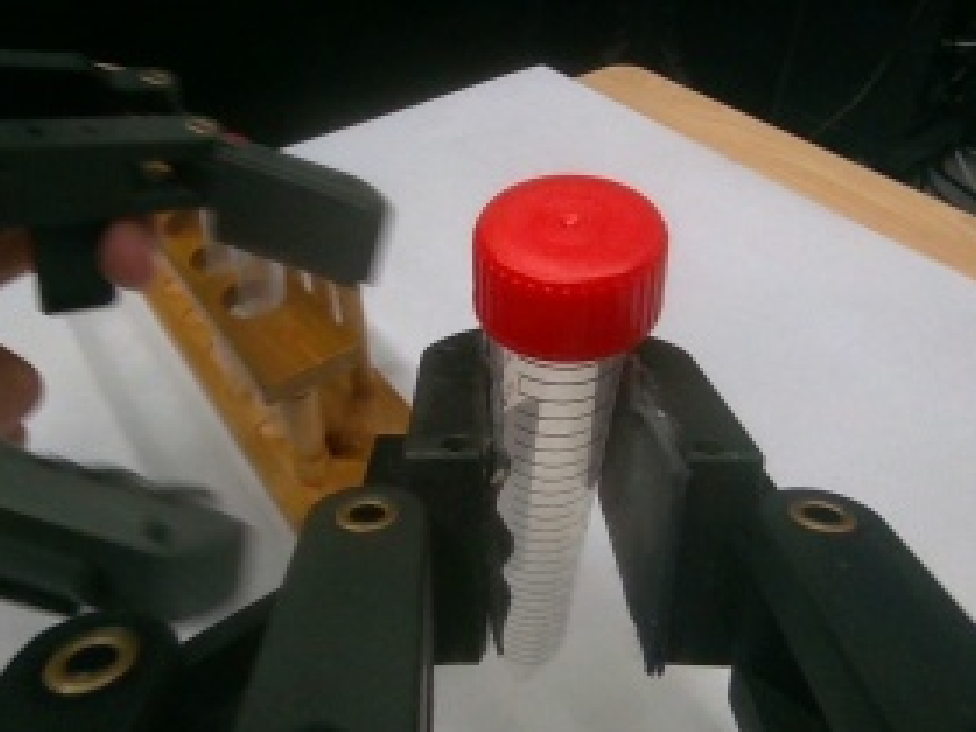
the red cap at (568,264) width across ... 17 mm.
